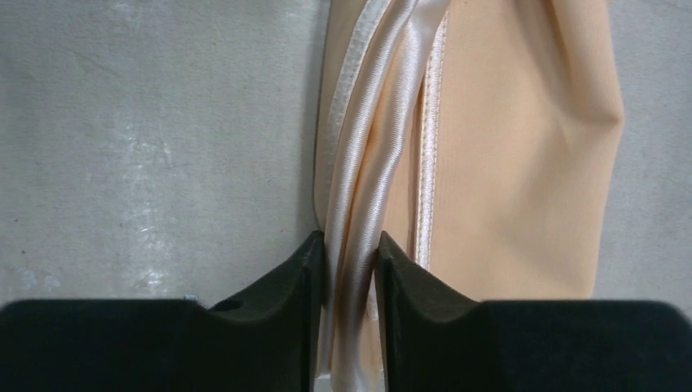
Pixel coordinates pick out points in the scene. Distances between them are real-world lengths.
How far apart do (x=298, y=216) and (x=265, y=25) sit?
74 millimetres

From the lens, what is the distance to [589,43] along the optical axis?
0.497ft

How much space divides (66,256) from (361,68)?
0.131m

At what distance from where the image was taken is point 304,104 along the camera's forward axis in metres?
0.139

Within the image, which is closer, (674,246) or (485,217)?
(485,217)

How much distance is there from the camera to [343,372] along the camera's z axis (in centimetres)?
13.7

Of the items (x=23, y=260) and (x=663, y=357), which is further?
(x=23, y=260)

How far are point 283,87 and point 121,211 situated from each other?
0.255ft

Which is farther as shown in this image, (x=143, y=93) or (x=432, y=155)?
(x=432, y=155)

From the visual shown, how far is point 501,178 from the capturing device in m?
0.163

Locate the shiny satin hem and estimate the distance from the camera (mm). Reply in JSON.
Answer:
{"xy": [359, 188], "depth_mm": 125}

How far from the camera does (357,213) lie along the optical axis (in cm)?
12.5

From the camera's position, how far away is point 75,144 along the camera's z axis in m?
0.126

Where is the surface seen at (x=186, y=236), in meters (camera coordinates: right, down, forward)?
(-0.067, 0.014, 0.141)

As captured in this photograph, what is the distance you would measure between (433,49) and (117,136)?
0.123m

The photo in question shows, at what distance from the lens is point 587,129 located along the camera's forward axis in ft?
0.542

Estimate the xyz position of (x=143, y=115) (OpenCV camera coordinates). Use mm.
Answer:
(-77, -32, 128)

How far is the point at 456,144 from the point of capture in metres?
0.154
